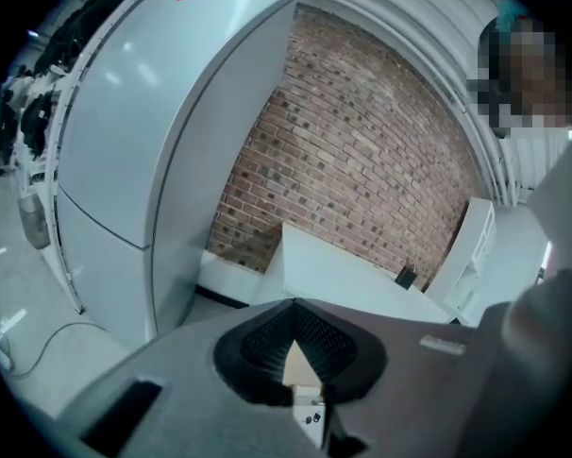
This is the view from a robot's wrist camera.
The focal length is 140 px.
Hey, which is nearer the camera, the surface at (x=296, y=244) or the surface at (x=239, y=253)? -> The surface at (x=296, y=244)
So how far is the surface at (x=319, y=149) from the surface at (x=312, y=314)? Round it. -> ~0.87 metres
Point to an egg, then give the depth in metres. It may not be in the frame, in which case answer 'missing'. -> missing
Find the brick wall. Give the pixel, then the depth in metres. It may not be in the frame, in which case answer 'missing'. -> (x=361, y=151), 0.77 metres
